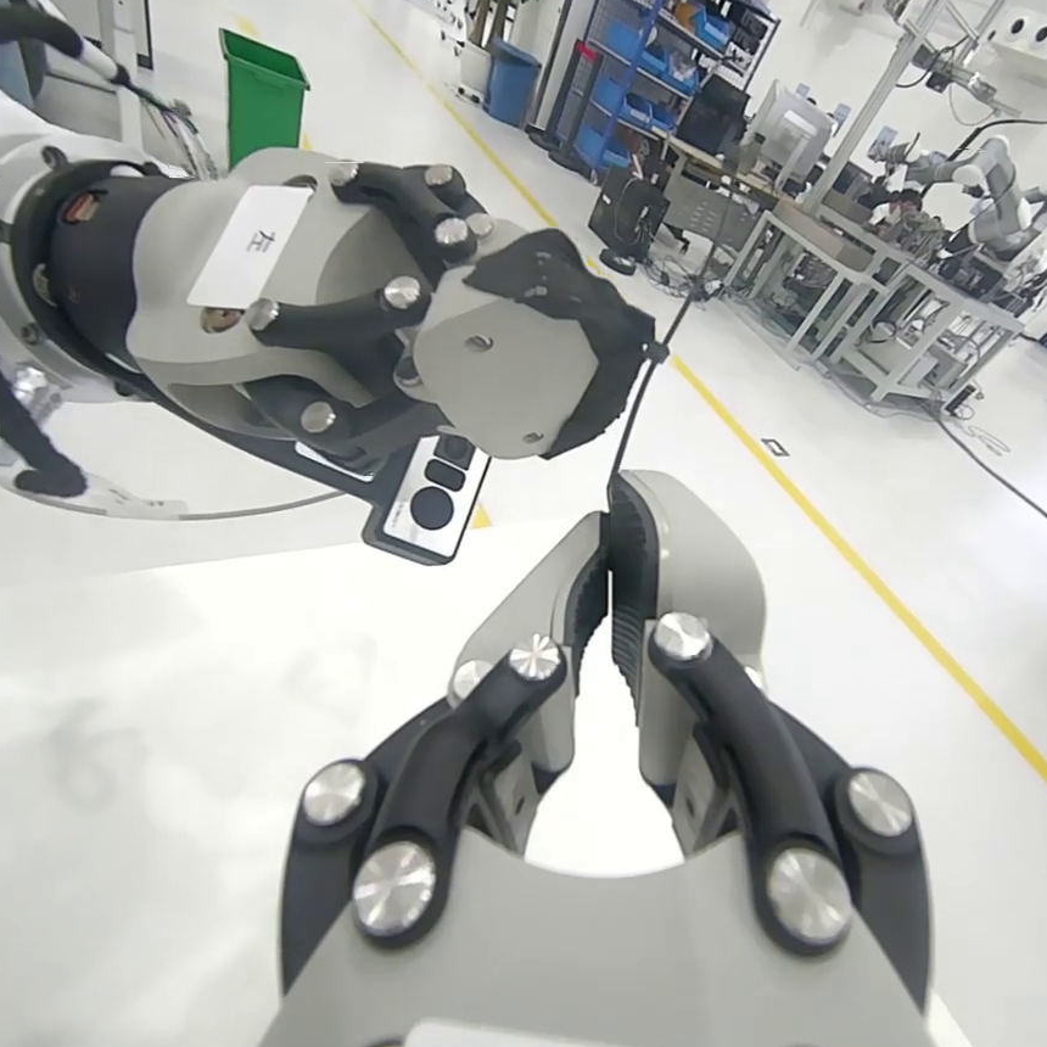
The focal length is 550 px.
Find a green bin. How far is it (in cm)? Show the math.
Location: (269, 85)
Endpoints: (228, 98), (304, 92)
Size in pixels = √((304 - 228)² + (98 - 92)²) = 76 px
Actual size ≈ 24.6 cm
Distance = focal length · actual size / size in pixels = 550 · 24.6 / 76 = 178.0 cm
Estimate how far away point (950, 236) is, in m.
3.45
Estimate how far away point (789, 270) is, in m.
4.10
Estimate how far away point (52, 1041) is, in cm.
21.8
